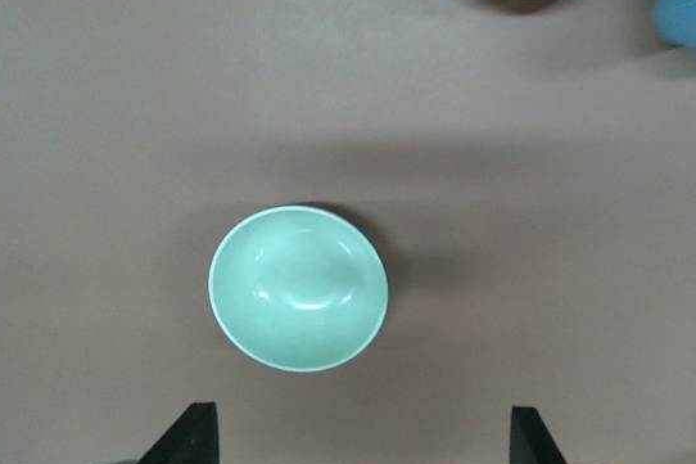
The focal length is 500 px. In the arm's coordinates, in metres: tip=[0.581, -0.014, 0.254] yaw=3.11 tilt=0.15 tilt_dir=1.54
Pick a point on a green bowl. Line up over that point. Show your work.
Green bowl: pixel (297, 275)
Going straight down, the gripper lands at: (384, 224)
Error right in the picture ≈ -0.075 m
Error up in the picture ≈ -0.041 m
Picture right, in the arm's axes = (cos(yaw), sin(yaw)) = (cos(3.11), sin(3.11)) = (-1.000, 0.032)
Picture up, in the arm's axes = (-sin(yaw), cos(yaw)) = (-0.032, -1.000)
Move = error right * picture right + error up * picture up = -0.075 * (-1.000, 0.032) + (-0.041) * (-0.032, -1.000) = (0.076, 0.039) m
Target = tip + move = (0.581, -0.014) + (0.076, 0.039) = (0.657, 0.025) m
Length of the move = sqrt(0.076^2 + 0.039^2) = 0.085 m
Lined up already (within 0.02 m)? 0.085 >= 0.02, so no
